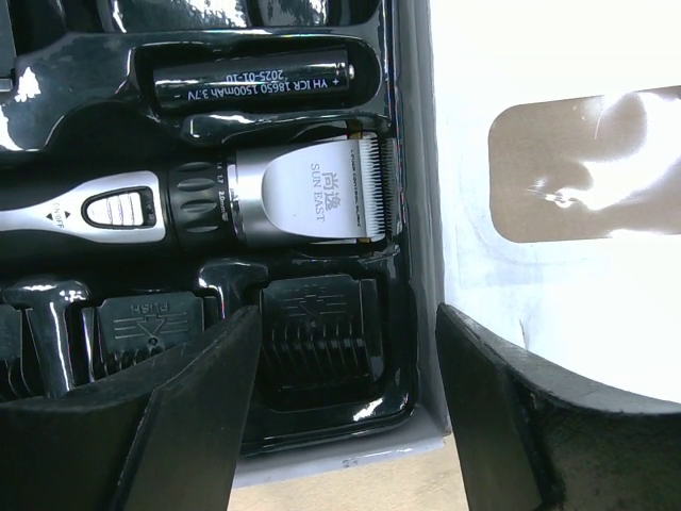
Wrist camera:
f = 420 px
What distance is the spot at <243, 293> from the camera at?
The spot at <243, 293> lies at roughly 15.0 centimeters from the camera.
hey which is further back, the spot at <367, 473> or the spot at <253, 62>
Checking the spot at <367, 473> against the spot at <253, 62>, the farther from the camera turns out to be the spot at <367, 473>.
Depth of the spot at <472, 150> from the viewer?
The spot at <472, 150> appears at a camera distance of 14.0 centimeters.
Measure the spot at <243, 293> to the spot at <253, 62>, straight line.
Measured in 3D, the distance from the spot at <243, 293> to the spot at <253, 62> is 7.8 centimeters.
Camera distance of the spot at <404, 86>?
The distance between the lens and the spot at <404, 86> is 14.4 centimeters.
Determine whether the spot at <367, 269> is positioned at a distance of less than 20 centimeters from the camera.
yes
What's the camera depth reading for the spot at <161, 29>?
From where the picture was taken, the spot at <161, 29> is about 13.6 centimeters away.
